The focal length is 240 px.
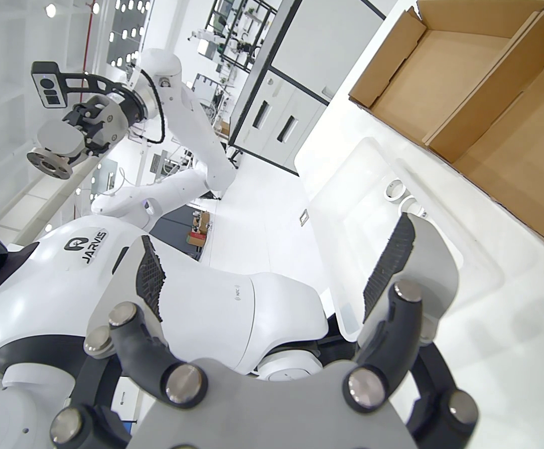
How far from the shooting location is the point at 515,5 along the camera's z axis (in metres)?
0.277

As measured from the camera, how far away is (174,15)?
15.724ft

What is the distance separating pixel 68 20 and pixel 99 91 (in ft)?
20.087

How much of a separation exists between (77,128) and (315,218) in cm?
42.4

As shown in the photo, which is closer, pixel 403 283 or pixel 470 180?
pixel 403 283

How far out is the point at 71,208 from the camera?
5367 mm

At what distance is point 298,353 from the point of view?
0.501 metres

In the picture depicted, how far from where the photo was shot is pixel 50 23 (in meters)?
3.724

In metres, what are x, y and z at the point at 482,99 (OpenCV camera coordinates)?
(0.287, -0.172, 0.302)

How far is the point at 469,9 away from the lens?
35.7 centimetres

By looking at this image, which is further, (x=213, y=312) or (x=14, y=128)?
(x=14, y=128)

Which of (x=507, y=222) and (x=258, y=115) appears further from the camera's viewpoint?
(x=258, y=115)

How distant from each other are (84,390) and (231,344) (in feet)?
1.485

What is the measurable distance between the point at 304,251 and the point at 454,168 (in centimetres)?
175.9

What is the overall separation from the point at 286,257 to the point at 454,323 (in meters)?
2.051

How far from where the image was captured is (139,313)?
7.7cm

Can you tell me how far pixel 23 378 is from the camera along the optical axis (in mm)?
294

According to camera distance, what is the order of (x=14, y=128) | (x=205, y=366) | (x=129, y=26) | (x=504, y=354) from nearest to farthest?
1. (x=205, y=366)
2. (x=504, y=354)
3. (x=14, y=128)
4. (x=129, y=26)

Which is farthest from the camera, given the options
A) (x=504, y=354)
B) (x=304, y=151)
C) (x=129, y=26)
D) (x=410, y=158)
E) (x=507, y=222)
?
(x=129, y=26)

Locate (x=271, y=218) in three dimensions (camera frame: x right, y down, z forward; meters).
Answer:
(-0.048, -0.068, 2.985)

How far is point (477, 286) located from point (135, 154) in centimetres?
646.5

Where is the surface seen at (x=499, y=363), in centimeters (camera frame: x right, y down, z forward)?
(25.4, 15.7, 24.6)

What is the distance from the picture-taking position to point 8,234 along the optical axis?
4104 millimetres
